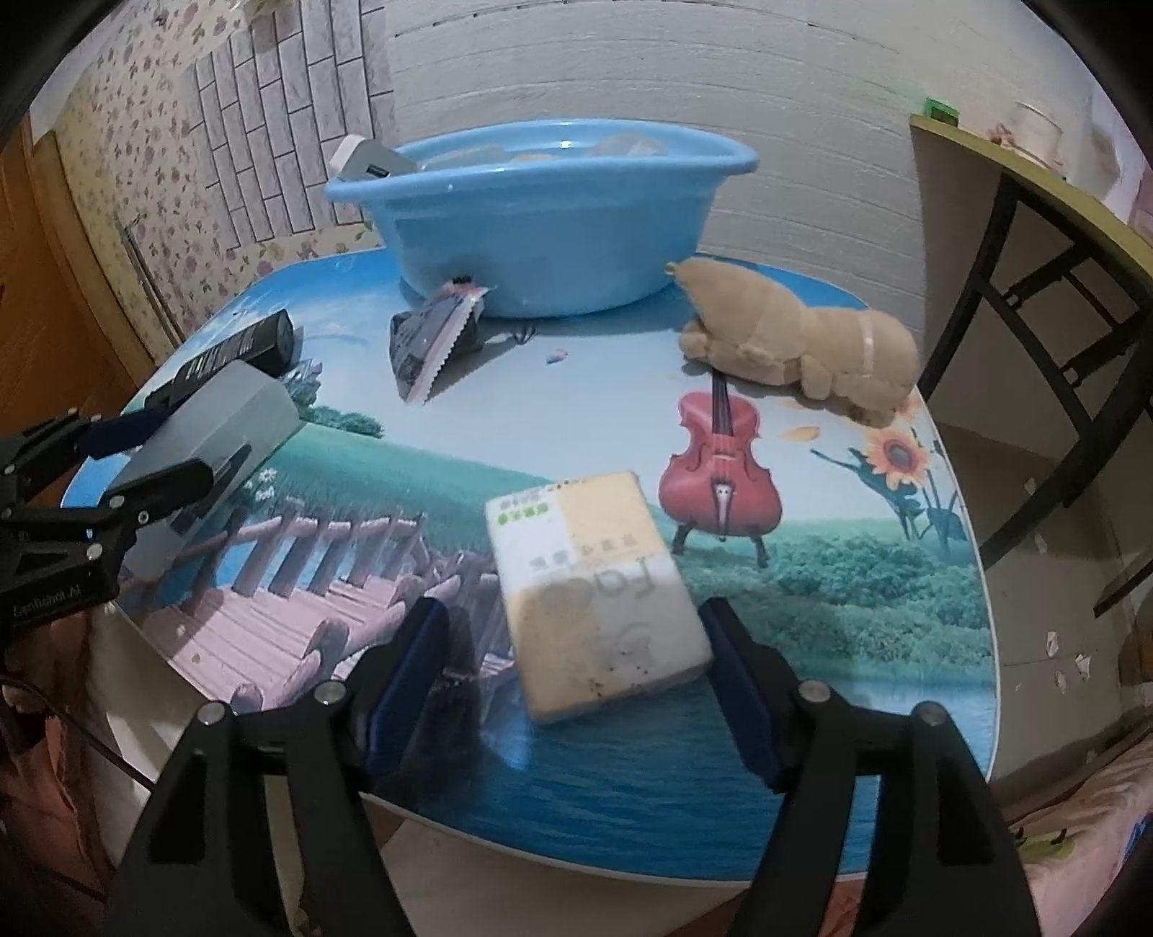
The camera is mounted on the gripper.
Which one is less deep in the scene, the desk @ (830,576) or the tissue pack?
tissue pack
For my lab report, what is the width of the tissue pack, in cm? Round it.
5
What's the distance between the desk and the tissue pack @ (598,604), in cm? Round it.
8
